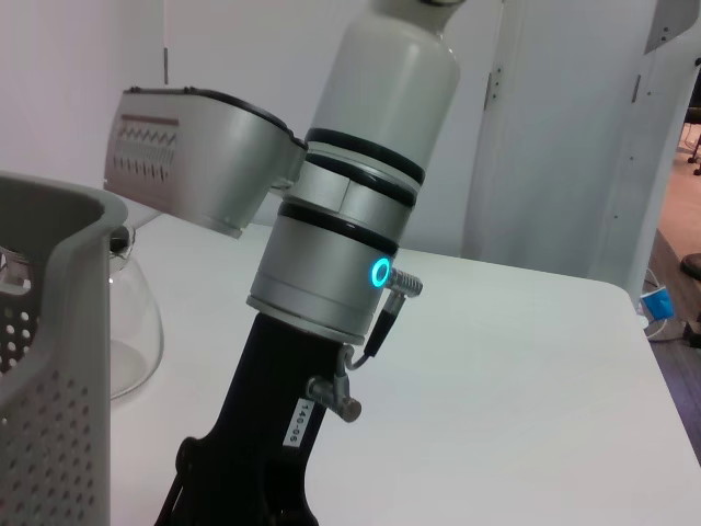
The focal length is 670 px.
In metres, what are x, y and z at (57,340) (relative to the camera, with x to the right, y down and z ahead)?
(-0.107, 0.027, 0.251)

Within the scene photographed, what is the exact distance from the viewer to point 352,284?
0.258 meters

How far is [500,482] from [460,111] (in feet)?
1.574

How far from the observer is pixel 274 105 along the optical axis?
0.817 m

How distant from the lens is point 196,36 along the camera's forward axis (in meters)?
0.798

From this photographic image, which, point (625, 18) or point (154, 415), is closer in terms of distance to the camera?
point (154, 415)

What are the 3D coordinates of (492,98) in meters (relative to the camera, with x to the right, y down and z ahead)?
(0.179, -0.204, 0.810)

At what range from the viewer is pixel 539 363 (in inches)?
23.58

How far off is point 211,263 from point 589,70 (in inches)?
19.49

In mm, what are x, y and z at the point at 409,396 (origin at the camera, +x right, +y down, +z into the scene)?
(52, 102, 528)

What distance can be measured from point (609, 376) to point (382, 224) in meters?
0.409

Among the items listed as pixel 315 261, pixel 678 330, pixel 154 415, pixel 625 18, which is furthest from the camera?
pixel 678 330

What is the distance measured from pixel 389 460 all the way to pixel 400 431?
0.035 metres

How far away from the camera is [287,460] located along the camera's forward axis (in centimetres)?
26.7

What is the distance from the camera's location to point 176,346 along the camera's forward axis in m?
0.566

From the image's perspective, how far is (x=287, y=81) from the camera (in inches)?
31.65

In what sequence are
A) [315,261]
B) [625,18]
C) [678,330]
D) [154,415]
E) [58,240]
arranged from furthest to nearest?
[678,330]
[625,18]
[154,415]
[58,240]
[315,261]

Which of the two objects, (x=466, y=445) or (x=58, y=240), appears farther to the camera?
(x=466, y=445)

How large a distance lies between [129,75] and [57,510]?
0.567 meters

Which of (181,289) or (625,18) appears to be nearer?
(181,289)

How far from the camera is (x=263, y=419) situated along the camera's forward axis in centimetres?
26.1

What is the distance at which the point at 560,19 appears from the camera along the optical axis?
774 millimetres

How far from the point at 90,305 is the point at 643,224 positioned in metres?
1.734
